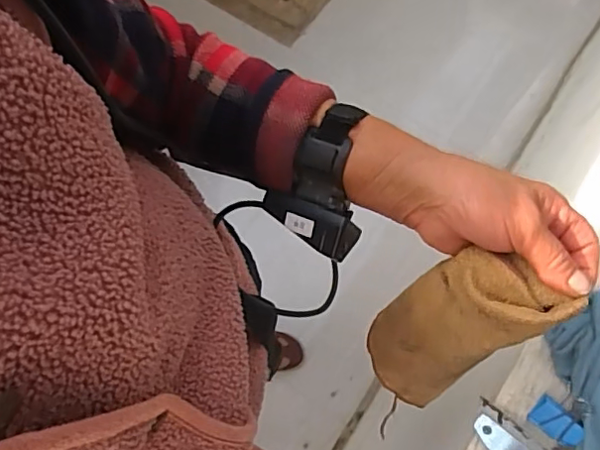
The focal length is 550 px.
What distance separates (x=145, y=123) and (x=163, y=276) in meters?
0.089

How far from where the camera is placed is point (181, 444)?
10.74 inches

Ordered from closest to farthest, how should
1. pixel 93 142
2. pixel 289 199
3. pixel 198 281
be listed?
pixel 93 142 → pixel 198 281 → pixel 289 199

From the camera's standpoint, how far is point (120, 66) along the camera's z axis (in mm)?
256

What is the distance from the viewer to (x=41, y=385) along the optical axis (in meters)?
0.183

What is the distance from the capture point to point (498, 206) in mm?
309

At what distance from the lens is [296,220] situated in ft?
1.202

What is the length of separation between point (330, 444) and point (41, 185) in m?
1.062

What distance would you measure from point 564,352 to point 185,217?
33.7 cm

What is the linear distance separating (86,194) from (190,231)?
106mm

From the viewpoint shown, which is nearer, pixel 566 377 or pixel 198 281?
pixel 198 281

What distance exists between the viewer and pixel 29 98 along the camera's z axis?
0.176m

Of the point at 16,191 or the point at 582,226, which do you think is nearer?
the point at 16,191

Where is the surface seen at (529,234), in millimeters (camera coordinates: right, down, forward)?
(128, 5, 308)

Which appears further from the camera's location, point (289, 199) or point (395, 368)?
point (395, 368)

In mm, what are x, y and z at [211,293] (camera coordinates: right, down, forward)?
(-50, 39, 313)

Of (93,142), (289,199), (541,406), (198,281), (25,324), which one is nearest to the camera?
(25,324)

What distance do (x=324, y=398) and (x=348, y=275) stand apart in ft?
0.933

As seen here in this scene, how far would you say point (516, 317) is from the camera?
0.322 m

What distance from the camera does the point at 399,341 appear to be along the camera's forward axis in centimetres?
44.7

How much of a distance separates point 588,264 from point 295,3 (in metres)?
1.395

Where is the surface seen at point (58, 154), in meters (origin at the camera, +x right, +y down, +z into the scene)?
(-0.083, -0.024, 0.189)

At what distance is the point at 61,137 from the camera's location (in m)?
0.189
